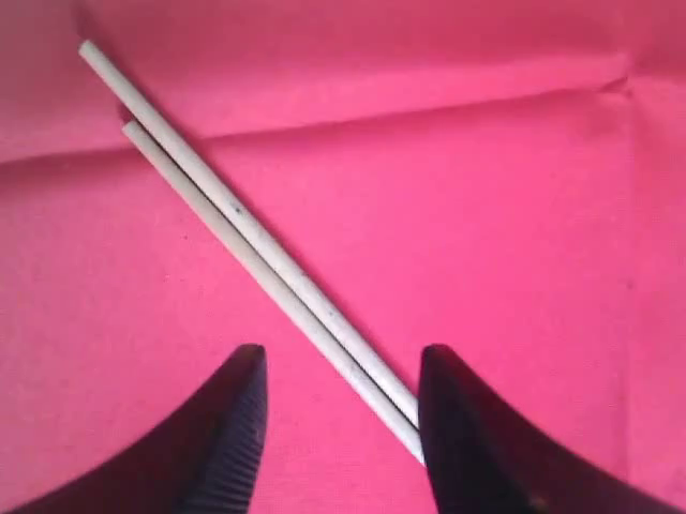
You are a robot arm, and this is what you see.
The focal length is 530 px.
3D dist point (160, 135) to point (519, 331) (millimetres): 147
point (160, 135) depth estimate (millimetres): 159
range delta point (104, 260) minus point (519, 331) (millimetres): -40
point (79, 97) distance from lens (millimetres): 154
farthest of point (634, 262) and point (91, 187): point (634, 262)
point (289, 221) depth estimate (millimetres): 175
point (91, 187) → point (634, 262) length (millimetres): 198
